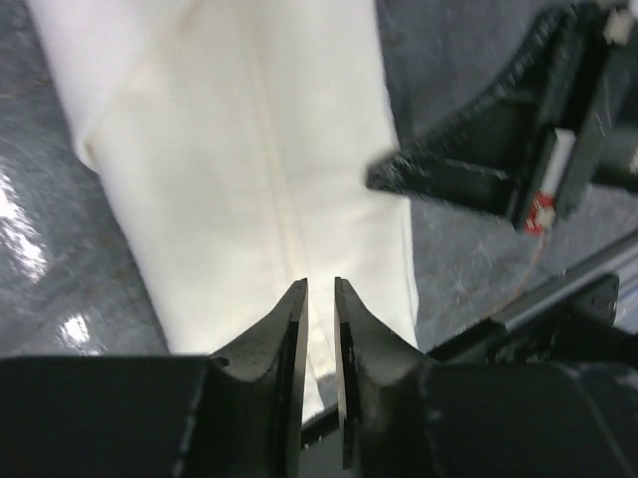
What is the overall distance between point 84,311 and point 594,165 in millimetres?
253

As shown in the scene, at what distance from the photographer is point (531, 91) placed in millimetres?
177

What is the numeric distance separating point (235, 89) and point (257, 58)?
0.02 meters

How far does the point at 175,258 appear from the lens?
0.21 metres

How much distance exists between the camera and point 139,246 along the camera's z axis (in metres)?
0.20

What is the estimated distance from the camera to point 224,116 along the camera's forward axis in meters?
0.20

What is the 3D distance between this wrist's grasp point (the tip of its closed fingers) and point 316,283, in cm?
10.2

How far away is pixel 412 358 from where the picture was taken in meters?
0.08

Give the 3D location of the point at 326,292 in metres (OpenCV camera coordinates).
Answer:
(0.001, 0.034, 0.255)

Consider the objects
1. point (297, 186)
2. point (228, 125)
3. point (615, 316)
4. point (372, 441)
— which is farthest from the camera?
point (615, 316)

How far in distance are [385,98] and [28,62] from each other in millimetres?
175

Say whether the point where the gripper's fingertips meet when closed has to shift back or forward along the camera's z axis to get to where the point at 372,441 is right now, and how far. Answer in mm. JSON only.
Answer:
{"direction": "back", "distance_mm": 87}

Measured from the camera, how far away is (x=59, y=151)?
17.5cm

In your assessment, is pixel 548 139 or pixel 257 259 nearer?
pixel 548 139

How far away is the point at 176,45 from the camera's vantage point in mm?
186

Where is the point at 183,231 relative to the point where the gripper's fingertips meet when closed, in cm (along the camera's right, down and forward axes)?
(-7.4, -2.3, 5.9)

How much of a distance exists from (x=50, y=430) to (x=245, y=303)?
20.6 cm

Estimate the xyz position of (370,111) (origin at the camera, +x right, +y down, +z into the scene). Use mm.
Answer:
(27, -76, 228)

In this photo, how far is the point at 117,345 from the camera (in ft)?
0.69

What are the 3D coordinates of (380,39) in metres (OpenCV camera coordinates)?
(0.034, -0.122, 0.234)

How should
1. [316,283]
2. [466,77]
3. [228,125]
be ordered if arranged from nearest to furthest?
[228,125]
[316,283]
[466,77]

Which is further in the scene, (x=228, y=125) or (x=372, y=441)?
(x=228, y=125)

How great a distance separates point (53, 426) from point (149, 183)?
18.3cm

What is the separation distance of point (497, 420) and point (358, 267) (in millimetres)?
227

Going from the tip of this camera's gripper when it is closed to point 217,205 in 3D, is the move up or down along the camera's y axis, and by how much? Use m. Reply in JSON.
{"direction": "up", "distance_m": 0.038}

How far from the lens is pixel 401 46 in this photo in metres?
0.24

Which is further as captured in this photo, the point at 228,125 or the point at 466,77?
the point at 466,77
